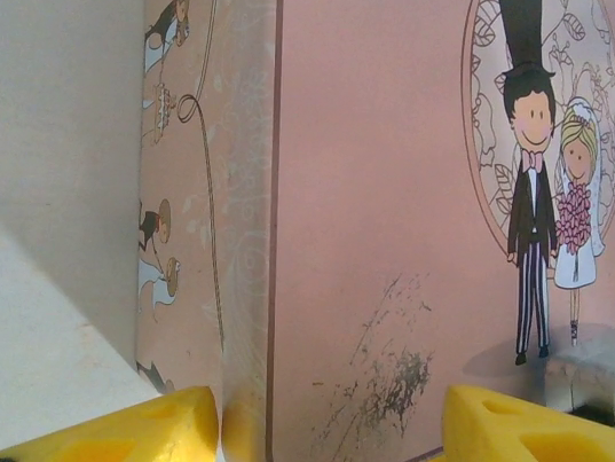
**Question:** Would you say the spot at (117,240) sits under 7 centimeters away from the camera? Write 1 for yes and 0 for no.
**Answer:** 0

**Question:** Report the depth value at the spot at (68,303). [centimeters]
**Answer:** about 14.0 centimeters

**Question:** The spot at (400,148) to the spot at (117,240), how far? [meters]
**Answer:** about 0.096 meters

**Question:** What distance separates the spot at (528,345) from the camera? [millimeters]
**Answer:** about 145 millimeters

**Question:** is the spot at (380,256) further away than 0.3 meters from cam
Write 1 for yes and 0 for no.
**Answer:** 0

